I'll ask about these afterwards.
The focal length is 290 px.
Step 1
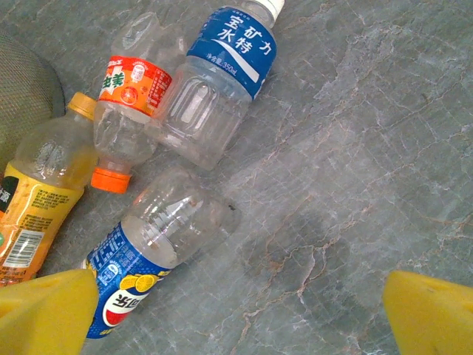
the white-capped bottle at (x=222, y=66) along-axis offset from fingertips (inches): 6.3
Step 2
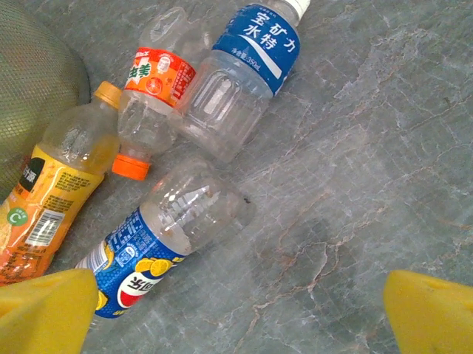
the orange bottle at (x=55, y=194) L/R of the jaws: left
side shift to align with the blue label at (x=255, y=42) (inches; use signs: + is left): -0.5
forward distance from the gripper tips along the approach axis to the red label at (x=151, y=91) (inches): 7.0
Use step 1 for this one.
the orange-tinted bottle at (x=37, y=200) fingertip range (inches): 8.7
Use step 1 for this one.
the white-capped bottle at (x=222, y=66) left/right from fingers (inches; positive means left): +0.5
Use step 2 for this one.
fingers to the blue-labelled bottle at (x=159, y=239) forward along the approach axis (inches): 3.9
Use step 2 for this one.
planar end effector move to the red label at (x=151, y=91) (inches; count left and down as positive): +2.9, -1.2
